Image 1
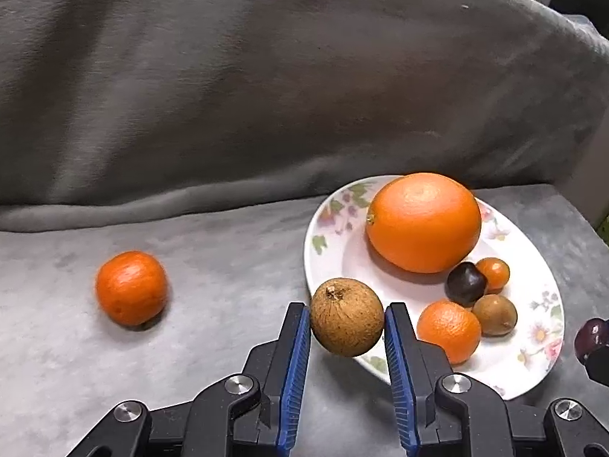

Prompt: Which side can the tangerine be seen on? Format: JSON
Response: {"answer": "left"}

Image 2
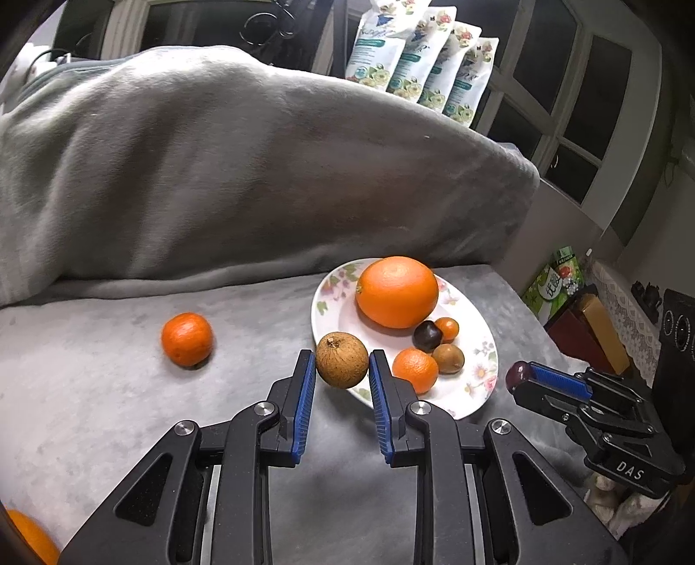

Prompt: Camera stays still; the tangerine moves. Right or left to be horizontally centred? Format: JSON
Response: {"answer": "right"}

